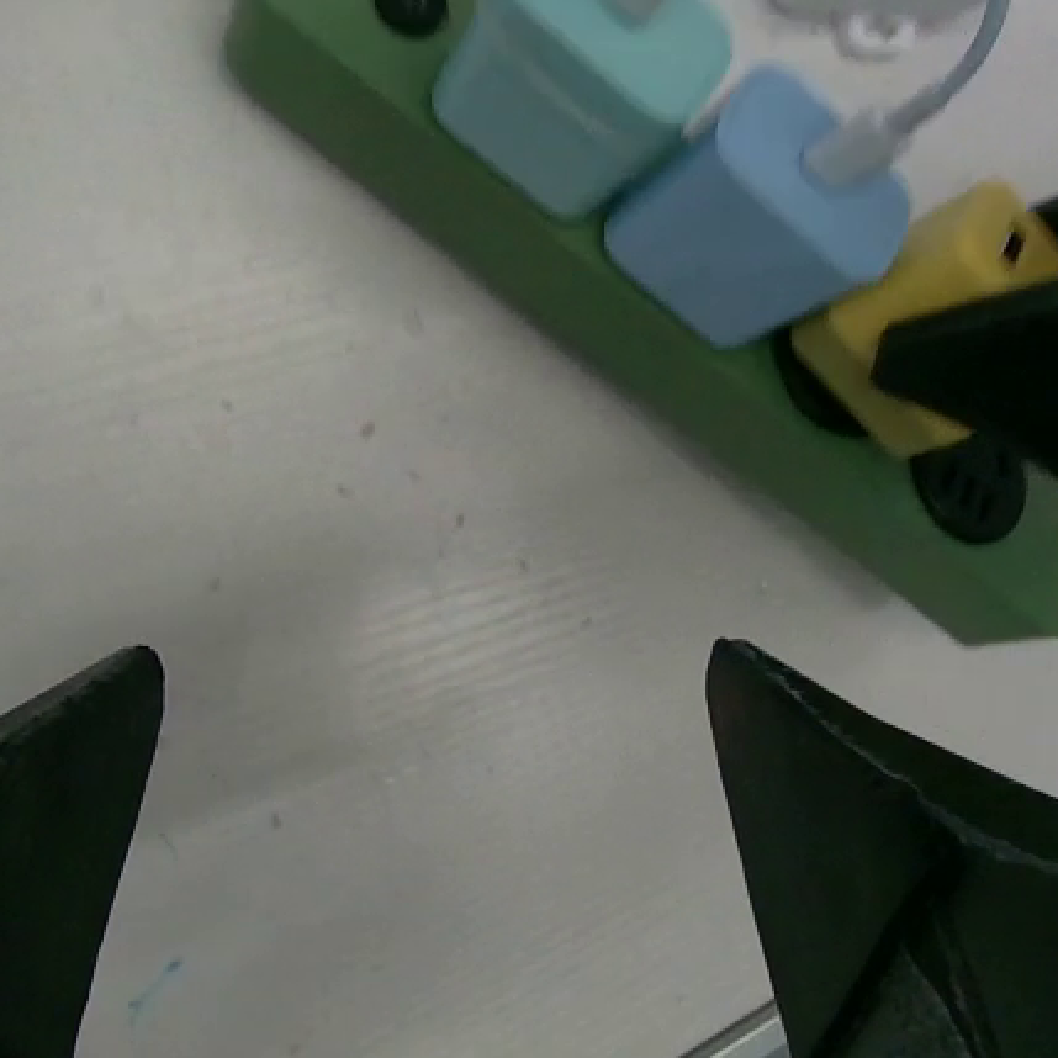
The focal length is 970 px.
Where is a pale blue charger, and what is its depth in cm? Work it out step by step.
Position in the image: (733, 235)
Endpoints: (687, 151), (836, 298)
Span in the image = √((836 - 687)² + (298 - 151)²) = 209 px
True span ≈ 3.9 cm
Depth = focal length × true span / span in the image = 970 × 3.9 / 209 = 18.1 cm
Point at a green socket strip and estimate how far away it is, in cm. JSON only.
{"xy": [311, 45], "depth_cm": 18.7}
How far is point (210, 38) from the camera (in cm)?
21.1
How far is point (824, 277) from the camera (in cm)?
17.5
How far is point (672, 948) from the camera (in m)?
0.26
